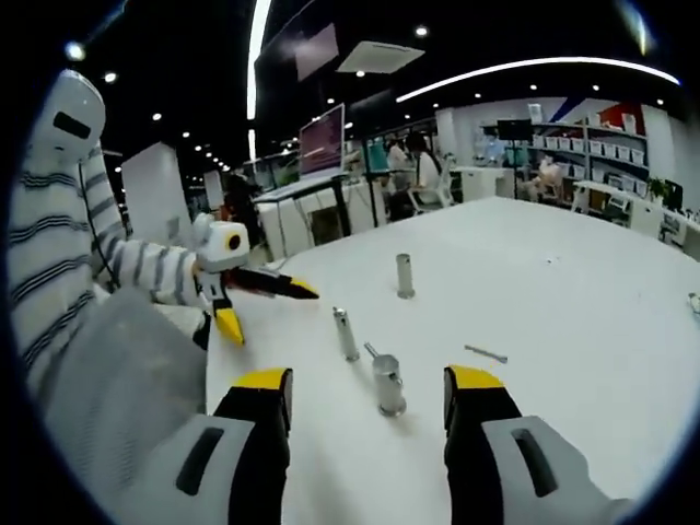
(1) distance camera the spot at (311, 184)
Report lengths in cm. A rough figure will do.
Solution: about 66cm
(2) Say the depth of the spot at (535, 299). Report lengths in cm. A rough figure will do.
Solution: about 27cm
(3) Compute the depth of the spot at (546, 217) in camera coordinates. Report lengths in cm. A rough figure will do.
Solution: about 60cm
